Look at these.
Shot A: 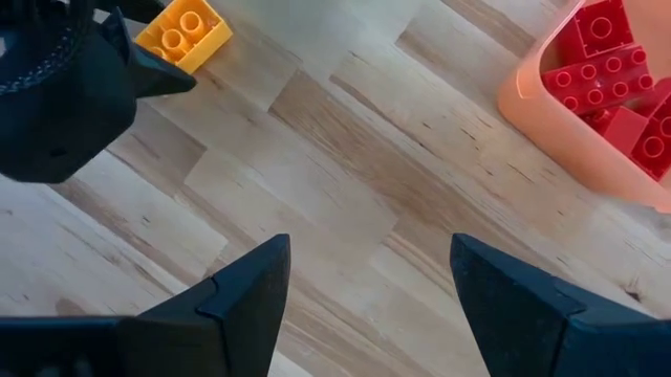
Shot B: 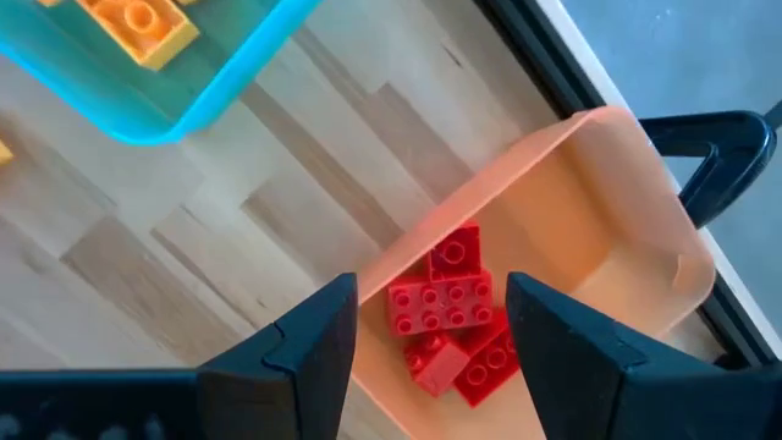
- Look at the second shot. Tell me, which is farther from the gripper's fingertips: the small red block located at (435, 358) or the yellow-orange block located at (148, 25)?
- the yellow-orange block
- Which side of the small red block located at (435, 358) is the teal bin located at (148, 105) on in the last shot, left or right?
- left
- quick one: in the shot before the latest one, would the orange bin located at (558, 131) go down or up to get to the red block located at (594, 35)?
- up
